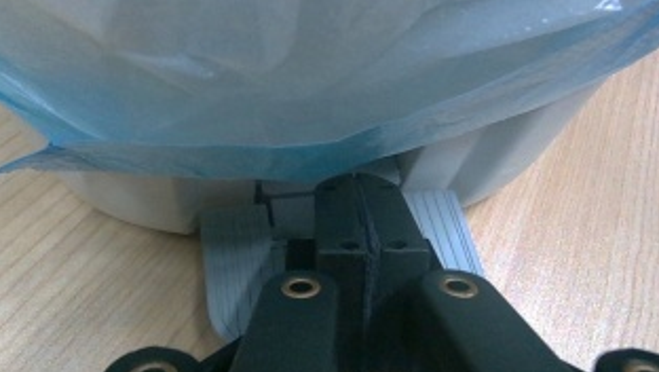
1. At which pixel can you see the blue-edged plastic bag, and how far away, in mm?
[307, 43], 56 millimeters
